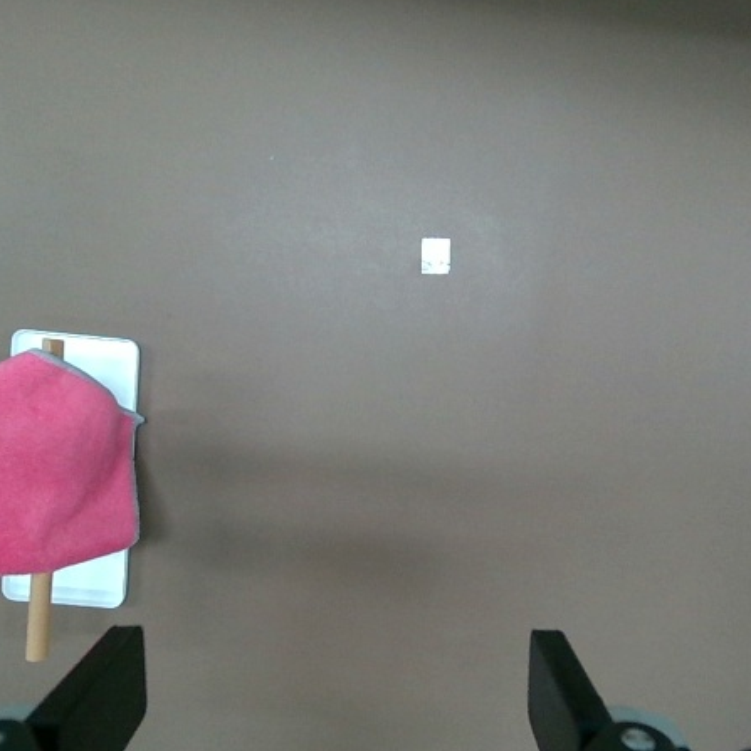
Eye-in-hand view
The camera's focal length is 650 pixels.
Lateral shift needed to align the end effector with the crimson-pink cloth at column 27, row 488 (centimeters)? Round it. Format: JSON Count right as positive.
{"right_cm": -23}
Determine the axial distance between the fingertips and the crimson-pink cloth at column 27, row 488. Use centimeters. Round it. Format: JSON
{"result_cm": 28}
